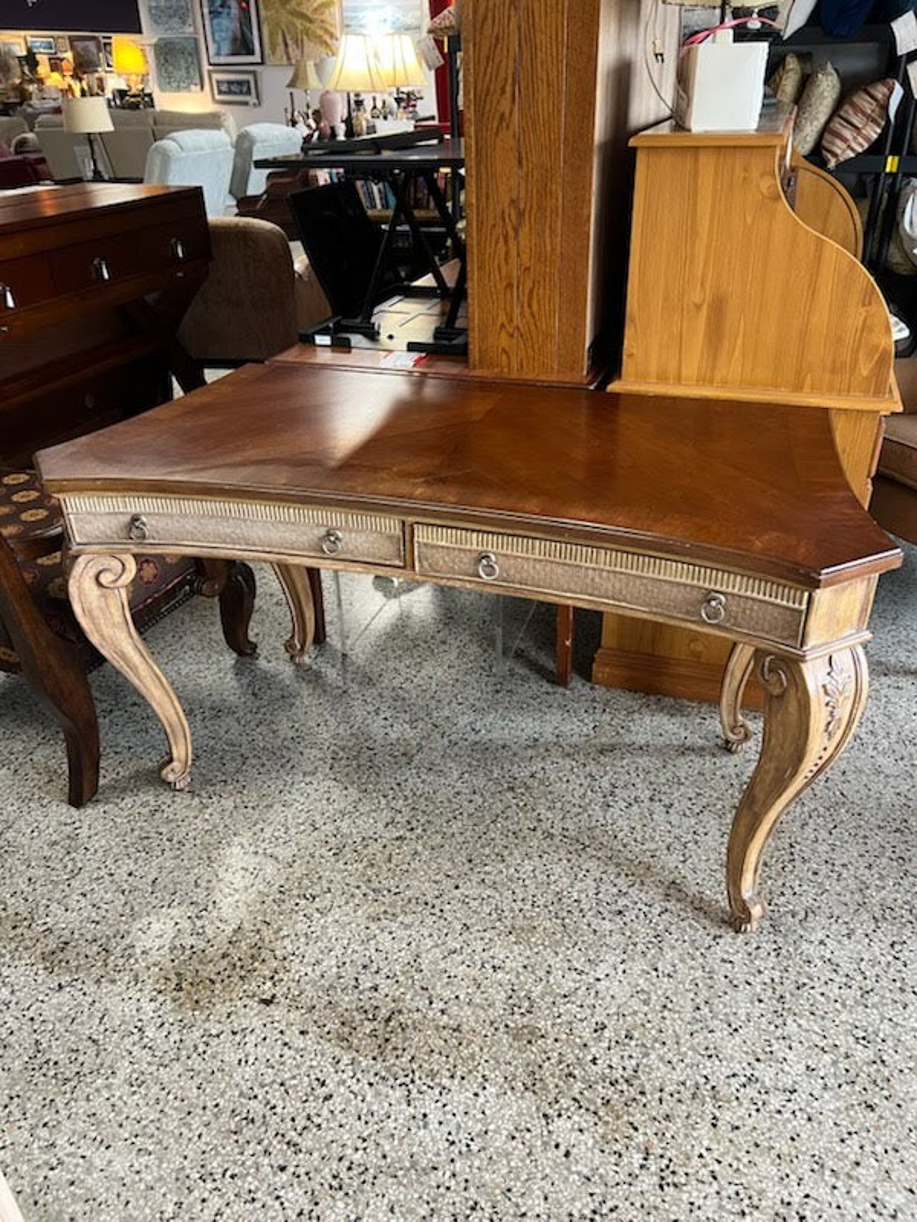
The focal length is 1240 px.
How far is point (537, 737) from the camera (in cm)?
270.9
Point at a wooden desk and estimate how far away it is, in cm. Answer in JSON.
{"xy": [509, 530], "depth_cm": 194.2}
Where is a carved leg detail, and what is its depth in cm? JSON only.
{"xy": [790, 758], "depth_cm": 196.5}
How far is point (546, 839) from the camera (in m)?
2.414
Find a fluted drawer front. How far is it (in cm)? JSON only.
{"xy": [613, 581], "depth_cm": 195.6}
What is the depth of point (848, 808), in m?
2.474
